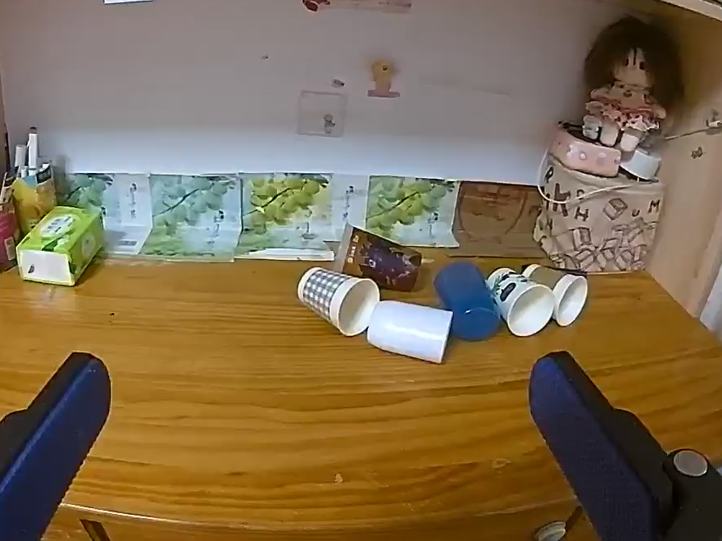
Was the camera aimed too far left to have the green tissue box near (65, 238) centred? -> no
If the picture stays fixed, which way must the frame move to put the green tissue box near (65, 238) in the centre, left or right? -> left
